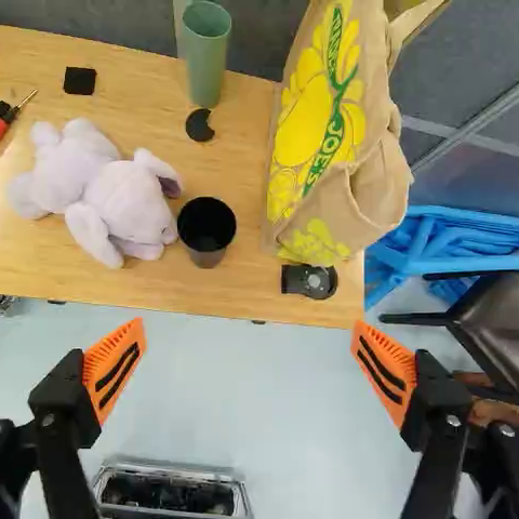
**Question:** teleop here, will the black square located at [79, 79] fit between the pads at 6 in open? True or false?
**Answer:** true

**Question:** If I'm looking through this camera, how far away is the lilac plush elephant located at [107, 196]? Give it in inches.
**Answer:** Around 14.3 in.

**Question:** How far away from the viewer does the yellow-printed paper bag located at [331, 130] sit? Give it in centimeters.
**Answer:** It's 40.8 cm away.

